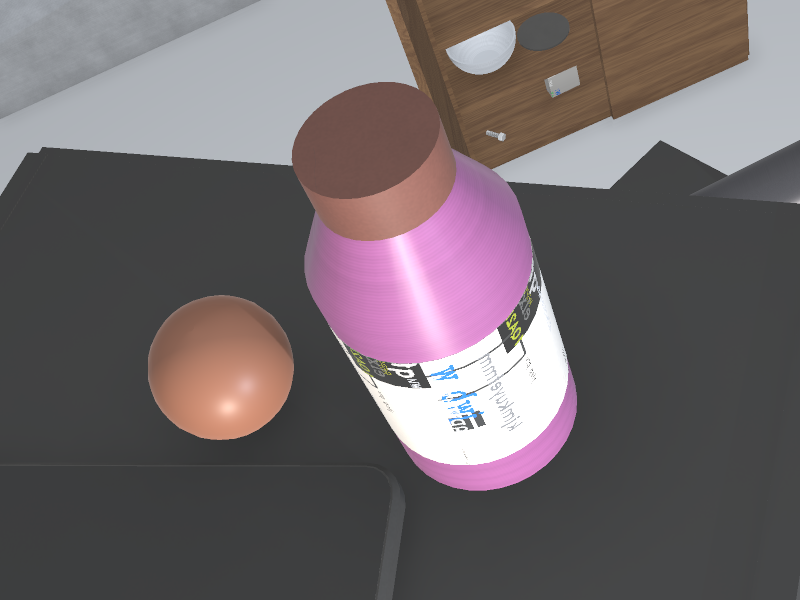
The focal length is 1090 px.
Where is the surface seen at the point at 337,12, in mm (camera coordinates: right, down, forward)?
(-152, -697, 2651)

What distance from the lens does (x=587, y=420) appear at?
11.17 inches

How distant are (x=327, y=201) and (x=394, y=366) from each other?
45mm

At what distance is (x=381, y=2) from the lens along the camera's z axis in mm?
2625

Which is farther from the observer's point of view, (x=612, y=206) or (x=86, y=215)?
(x=86, y=215)

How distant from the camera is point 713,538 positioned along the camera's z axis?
257mm

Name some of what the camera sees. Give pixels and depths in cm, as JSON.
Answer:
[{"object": "bottle", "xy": [433, 289], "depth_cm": 21.8}]

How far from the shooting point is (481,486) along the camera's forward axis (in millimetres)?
279

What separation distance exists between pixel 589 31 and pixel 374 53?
1.983 feet

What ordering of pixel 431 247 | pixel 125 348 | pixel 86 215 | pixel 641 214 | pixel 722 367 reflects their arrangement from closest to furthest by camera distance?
pixel 431 247 → pixel 722 367 → pixel 641 214 → pixel 125 348 → pixel 86 215

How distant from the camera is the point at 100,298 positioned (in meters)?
0.359

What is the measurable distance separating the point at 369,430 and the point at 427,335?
84mm

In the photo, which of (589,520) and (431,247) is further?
(589,520)

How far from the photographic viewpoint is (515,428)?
10.23 inches

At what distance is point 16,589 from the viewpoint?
0.294 m

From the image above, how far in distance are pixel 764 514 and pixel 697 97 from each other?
2.036 m

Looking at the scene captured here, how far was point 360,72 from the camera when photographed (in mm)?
2504

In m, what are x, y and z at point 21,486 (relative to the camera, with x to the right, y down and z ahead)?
(-0.108, 0.053, 0.313)
